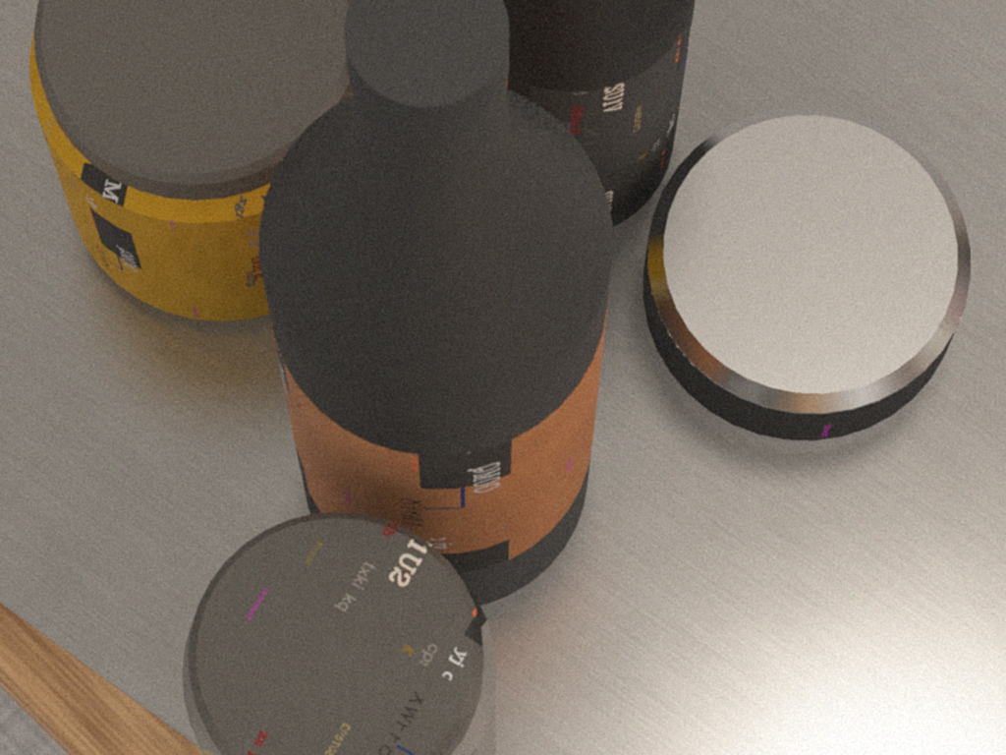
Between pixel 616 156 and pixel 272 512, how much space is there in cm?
13.3

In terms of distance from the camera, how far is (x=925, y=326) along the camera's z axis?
877mm

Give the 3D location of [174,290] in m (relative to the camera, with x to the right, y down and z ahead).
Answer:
(-0.086, -0.023, 0.887)

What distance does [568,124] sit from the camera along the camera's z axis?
0.84m

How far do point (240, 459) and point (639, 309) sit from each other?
0.377 ft

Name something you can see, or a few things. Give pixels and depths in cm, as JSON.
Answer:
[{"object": "can", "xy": [805, 273], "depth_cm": 88.1}]

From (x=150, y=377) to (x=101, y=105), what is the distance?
111 millimetres

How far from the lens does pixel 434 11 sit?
615 mm

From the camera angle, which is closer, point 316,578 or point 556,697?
point 316,578

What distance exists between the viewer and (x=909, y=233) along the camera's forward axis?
0.89 m

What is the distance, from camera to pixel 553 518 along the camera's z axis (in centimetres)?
84.6

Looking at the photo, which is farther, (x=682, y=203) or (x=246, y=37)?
(x=682, y=203)

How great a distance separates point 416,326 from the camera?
27.27 inches

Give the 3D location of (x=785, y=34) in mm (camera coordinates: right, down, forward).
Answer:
(78, -95, 939)

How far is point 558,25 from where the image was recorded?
0.79 m

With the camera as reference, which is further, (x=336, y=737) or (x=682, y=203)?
(x=682, y=203)

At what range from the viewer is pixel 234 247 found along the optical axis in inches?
33.52

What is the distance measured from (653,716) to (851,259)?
13.0cm
